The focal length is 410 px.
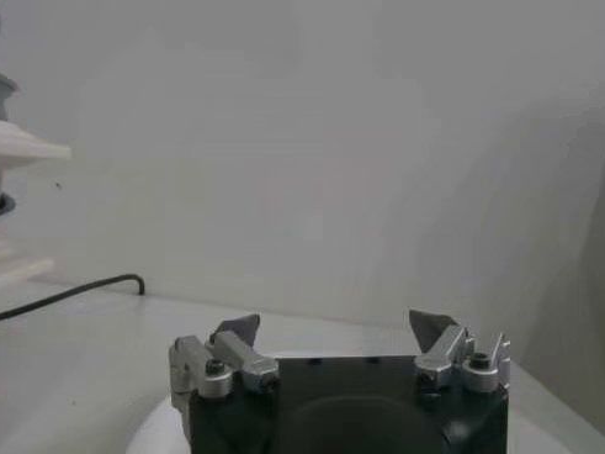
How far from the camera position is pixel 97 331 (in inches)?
17.18

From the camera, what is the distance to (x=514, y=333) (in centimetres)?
61.5

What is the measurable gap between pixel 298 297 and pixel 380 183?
0.662ft

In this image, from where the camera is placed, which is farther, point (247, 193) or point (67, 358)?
point (247, 193)

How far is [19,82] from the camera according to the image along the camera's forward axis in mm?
529

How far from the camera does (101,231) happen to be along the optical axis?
1.842 ft

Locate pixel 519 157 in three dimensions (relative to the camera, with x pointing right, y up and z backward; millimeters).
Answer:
(321, 103, -582)

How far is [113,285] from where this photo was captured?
0.564 metres

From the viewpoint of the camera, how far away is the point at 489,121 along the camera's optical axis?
0.573 meters

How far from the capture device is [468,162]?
22.78 inches

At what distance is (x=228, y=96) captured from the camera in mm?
546

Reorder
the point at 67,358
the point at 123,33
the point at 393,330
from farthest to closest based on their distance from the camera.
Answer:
the point at 393,330 > the point at 123,33 > the point at 67,358

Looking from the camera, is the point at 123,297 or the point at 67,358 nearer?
the point at 67,358

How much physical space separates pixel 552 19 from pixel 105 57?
0.611 meters

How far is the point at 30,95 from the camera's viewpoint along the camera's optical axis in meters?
0.532

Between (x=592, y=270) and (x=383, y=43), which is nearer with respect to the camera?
(x=383, y=43)

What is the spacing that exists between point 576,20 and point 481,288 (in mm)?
410

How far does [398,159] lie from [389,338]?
0.823ft

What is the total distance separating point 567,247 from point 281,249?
0.442 metres

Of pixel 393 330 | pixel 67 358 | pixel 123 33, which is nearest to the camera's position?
pixel 67 358

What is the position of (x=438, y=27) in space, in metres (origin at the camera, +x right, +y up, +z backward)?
(0.186, 0.273, -0.549)

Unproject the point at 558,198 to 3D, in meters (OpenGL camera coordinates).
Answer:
(0.390, 0.044, -0.594)

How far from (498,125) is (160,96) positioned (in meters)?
0.470
